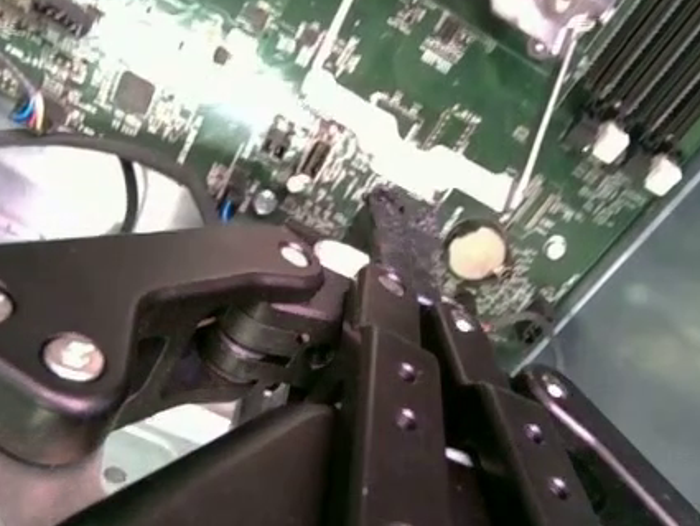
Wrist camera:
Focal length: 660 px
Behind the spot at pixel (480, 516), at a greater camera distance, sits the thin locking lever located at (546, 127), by 4.9 inches.
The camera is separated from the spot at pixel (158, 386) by 3.9 inches.
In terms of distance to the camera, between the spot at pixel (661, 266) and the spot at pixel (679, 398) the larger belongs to the spot at pixel (661, 266).
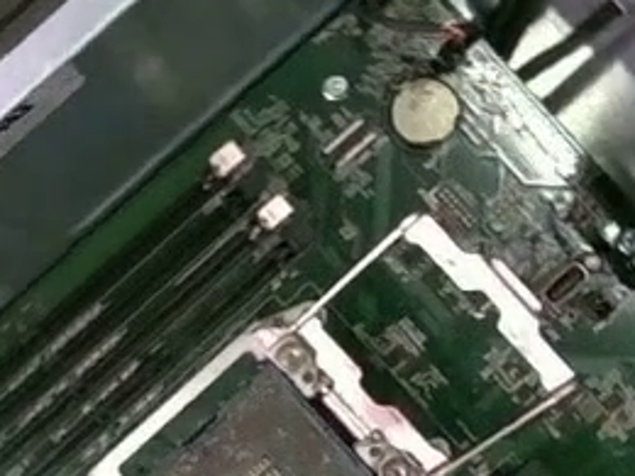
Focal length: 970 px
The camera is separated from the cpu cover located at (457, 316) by 11.5 inches.
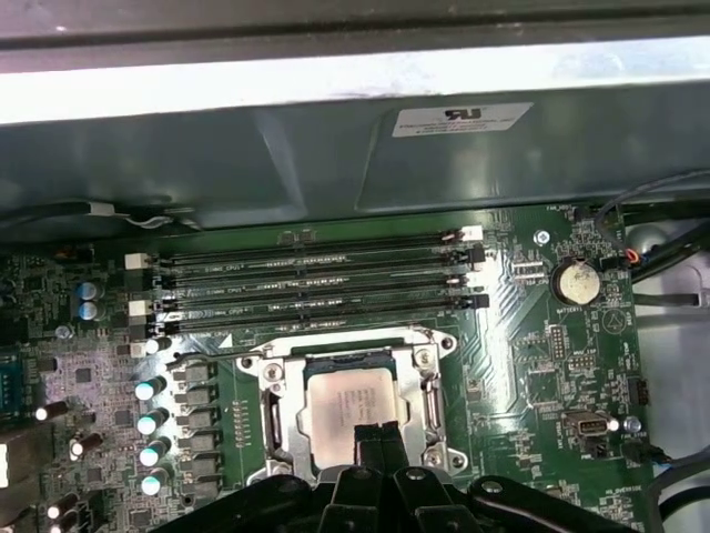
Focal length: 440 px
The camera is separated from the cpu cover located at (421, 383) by 7.9 inches.
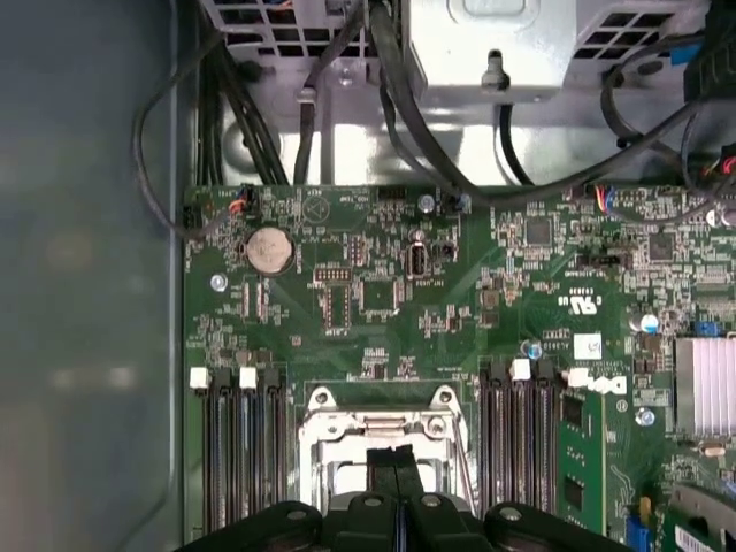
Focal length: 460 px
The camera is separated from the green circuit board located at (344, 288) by 8.2 inches.
